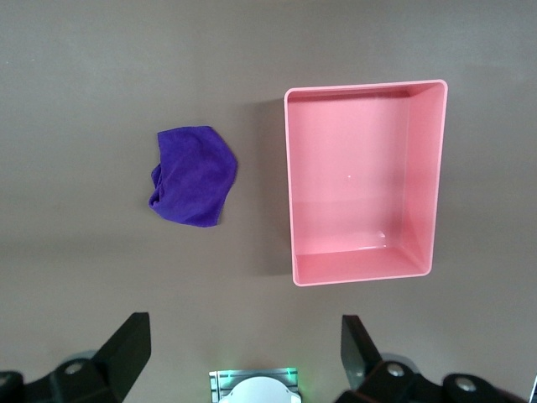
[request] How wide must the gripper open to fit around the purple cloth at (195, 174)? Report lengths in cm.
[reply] To fit around the purple cloth at (195, 174), the fingers should spread 14.0 centimetres.
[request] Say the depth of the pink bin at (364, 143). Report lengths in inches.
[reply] The pink bin at (364, 143) sits 23.0 inches from the camera.
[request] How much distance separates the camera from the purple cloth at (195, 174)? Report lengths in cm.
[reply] From where the picture was taken, the purple cloth at (195, 174) is about 56.9 centimetres away.
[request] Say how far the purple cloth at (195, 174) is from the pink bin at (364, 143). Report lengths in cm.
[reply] The distance of the purple cloth at (195, 174) from the pink bin at (364, 143) is about 30.7 centimetres.
